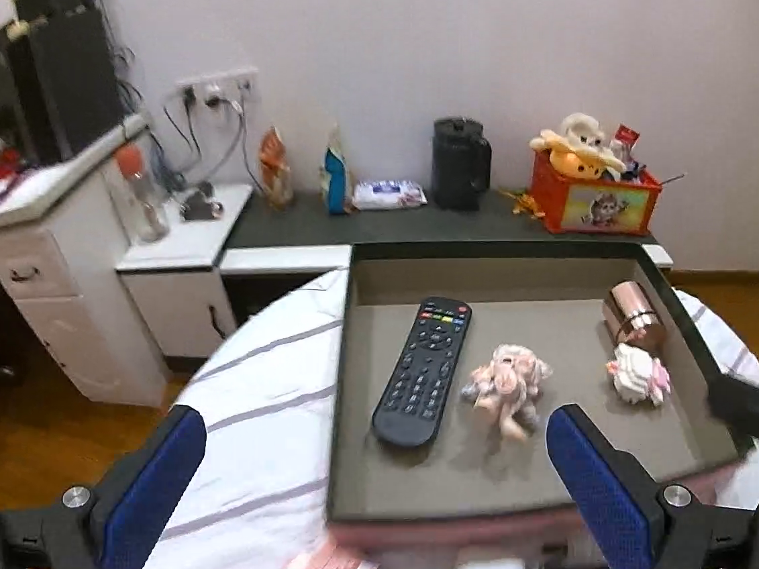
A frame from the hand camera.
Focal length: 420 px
**If the rose-gold cylinder located at <630, 315> is pushed straight away from the black remote, which way does the rose-gold cylinder located at <630, 315> slide in the image, right or left?**
Right.

**If this photo were mirrored left-to-right, would the rose-gold cylinder located at <630, 315> then appear to the left of the black remote?**
Yes.

**In OpenGL-style texture coordinates with v = 0 at the bottom of the image, which has the greater v, the rose-gold cylinder located at <630, 315> or the black remote?**
The rose-gold cylinder.

**If this image loads line by line from the bottom up, which of the black remote or the rose-gold cylinder located at <630, 315> appears on screen first?**
The black remote.

